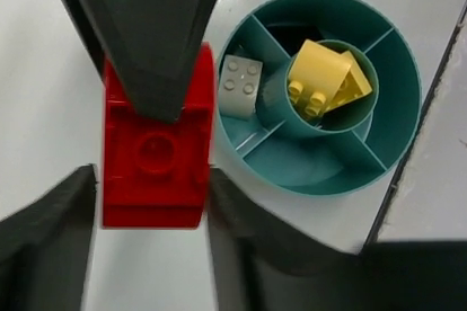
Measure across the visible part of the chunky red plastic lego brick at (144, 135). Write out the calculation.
Physical size ≈ 3.1 cm
Edges: (104, 135), (210, 136)
Apparent size = √((210 - 104)² + (136 - 135)²) = 106 px
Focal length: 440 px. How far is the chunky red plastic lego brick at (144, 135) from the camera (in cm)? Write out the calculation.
Depth = focal length · physical size / apparent size = 440 · 3.1 / 106 = 12.9 cm
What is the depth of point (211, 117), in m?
0.130
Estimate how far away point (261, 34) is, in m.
0.322
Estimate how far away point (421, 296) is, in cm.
3.1
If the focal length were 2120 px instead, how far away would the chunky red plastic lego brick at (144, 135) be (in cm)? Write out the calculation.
Depth = focal length · physical size / apparent size = 2120 · 3.1 / 106 = 62.0 cm
